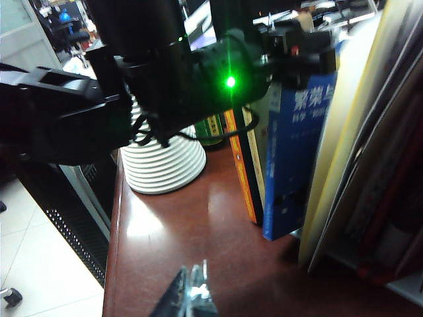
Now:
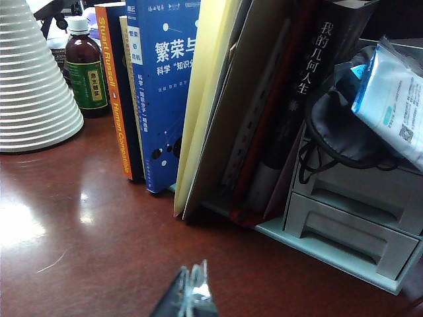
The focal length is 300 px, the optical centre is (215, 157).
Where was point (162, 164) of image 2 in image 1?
[284, 211]
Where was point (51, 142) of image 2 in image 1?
[184, 183]
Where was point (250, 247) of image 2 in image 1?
[382, 309]
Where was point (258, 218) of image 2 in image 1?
[390, 276]
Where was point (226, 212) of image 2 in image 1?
[352, 265]
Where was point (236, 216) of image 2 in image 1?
[364, 273]
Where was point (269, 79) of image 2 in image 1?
[397, 149]
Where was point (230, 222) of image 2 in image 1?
[358, 276]
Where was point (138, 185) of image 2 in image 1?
[260, 228]
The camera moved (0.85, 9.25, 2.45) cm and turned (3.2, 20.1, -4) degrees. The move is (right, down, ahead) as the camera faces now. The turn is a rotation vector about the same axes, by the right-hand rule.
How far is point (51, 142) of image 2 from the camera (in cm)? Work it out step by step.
In image 1: (184, 183)
Lens distortion: small
Corrected for the turn = (184, 183) rotated by (-3.2, -20.1, 4) degrees = (65, 197)
Parallax in y = 197 - 142 = 55 px
Pixels from centre = 197 - 157 = 40 px
Depth = (focal length * move down - pixels from centre * move ahead) / parallax = (300 * 9.25 - 40 * 2.45) / 55 = (2775 - 98) / 55 = 2677 / 55 = 48.7 cm
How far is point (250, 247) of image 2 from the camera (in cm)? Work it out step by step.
In image 1: (382, 309)
Lens distortion: small
Corrected for the turn = (382, 309) rotated by (-3.2, -20.1, 4) degrees = (255, 319)
Parallax in y = 319 - 247 = 72 px
Pixels from centre = 319 - 157 = 162 px
Depth = (focal length * move down - pixels from centre * move ahead) / parallax = (300 * 9.25 - 162 * 2.45) / 72 = (2775 - 396.9) / 72 = 2378.1 / 72 = 33.0 cm
